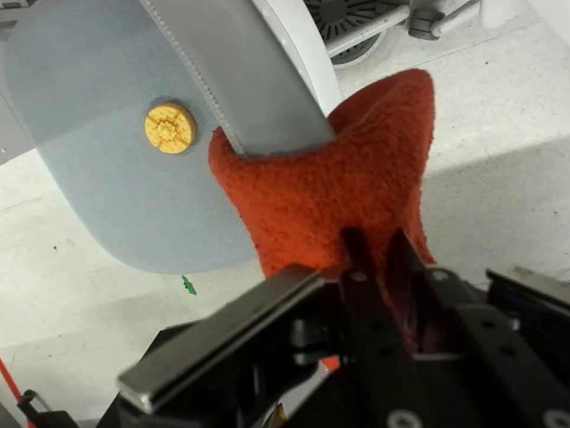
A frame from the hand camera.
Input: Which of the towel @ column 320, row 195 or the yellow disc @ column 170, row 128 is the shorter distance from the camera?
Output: the towel
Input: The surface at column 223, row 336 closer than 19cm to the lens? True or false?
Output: true
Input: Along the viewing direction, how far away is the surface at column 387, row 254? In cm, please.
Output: 15.0cm
